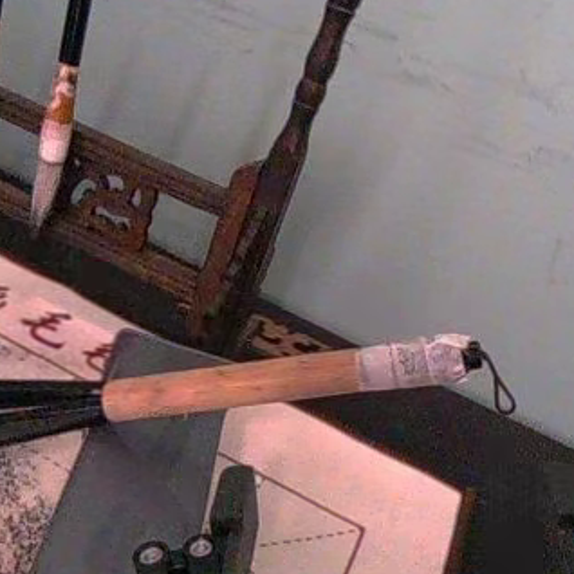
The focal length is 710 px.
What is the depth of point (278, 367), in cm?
21.3
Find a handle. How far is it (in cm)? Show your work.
Pixel: (419, 361)
Edges: (103, 406), (463, 356)
Apparent size = sqrt((463 - 103)^2 + (406 - 356)^2) = 363 px
Real size: about 11.1 cm
Depth = focal length * real size / apparent size = 710 * 11.1 / 363 = 21.7 cm
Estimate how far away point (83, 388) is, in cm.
22.7
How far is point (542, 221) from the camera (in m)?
0.402
